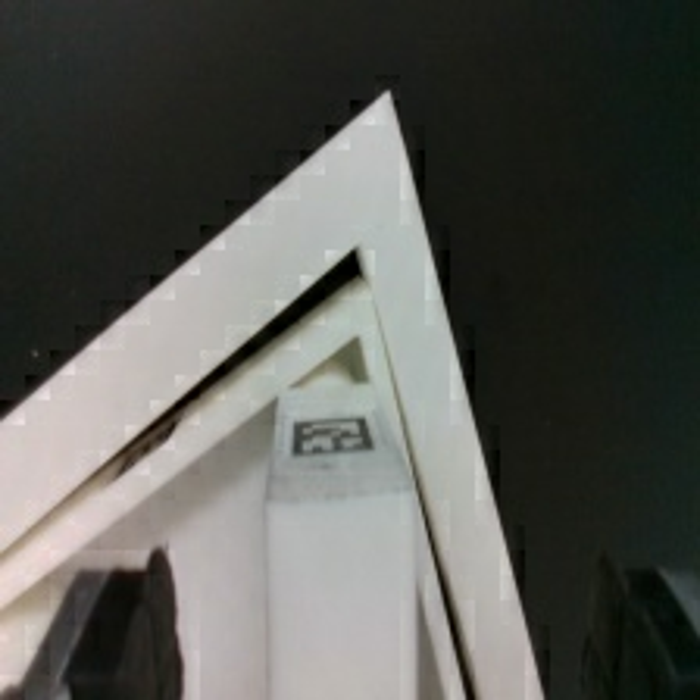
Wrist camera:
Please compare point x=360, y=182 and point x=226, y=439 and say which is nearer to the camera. point x=360, y=182
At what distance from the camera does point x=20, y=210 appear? 17.4 cm
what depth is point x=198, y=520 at 18.9 cm
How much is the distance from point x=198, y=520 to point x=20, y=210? 8.8 cm
